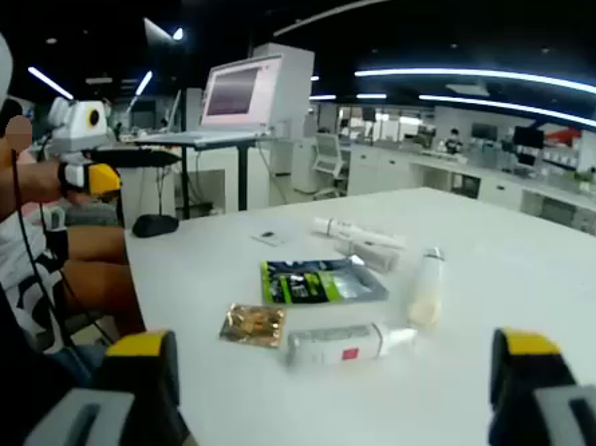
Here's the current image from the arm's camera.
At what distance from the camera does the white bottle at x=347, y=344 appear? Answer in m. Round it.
0.23 metres

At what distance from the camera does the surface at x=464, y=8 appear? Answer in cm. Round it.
207 centimetres

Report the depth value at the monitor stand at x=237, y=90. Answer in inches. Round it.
32 inches

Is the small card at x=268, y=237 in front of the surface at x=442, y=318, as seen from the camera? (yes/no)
no

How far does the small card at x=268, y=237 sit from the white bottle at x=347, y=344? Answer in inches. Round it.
13 inches

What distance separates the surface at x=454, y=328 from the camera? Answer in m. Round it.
0.27 metres

